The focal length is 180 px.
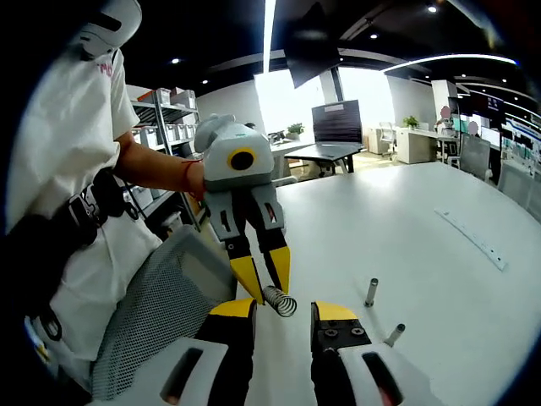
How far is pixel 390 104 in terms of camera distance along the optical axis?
3.32 meters

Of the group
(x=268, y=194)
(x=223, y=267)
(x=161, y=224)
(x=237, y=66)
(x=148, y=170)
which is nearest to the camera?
(x=268, y=194)

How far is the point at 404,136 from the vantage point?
266.2 centimetres

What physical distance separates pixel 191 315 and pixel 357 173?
2.660 feet

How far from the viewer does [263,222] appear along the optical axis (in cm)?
18.4

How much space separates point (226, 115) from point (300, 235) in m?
0.34

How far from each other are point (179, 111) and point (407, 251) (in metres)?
3.08

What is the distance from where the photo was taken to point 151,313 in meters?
0.18

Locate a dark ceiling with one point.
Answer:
(355, 25)

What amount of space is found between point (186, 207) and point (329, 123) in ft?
5.87

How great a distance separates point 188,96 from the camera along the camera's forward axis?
7.047ft

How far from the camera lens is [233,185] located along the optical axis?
0.625ft

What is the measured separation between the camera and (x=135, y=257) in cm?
19.6

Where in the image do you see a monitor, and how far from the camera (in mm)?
[336,120], 815 mm

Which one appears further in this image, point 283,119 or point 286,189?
point 283,119

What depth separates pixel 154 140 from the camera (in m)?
1.45

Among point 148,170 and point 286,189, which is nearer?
point 148,170

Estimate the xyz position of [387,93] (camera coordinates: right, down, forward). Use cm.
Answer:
(283.5, -318.5, 319.5)

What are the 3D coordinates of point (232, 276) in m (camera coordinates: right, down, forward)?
(-0.099, 0.131, 0.370)
